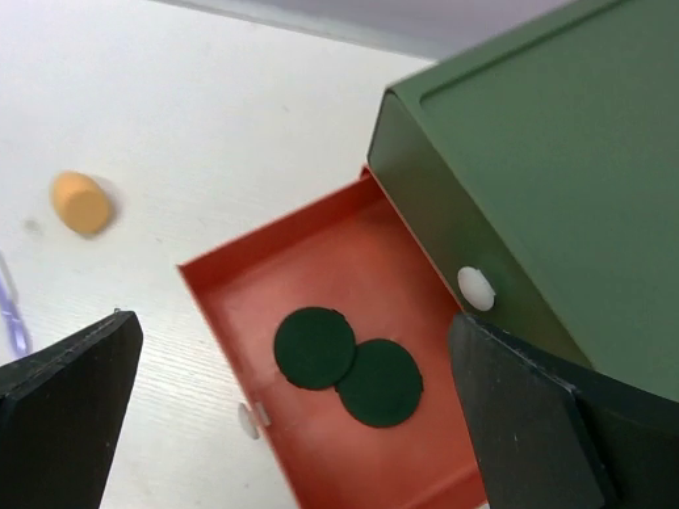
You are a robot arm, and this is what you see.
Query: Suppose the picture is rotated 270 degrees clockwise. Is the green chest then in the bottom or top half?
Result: top
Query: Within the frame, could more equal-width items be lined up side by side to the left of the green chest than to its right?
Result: yes
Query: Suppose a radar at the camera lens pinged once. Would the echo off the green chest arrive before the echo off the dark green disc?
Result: yes
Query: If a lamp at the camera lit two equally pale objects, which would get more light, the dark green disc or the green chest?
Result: the green chest
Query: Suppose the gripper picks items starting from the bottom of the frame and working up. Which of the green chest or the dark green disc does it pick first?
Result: the dark green disc
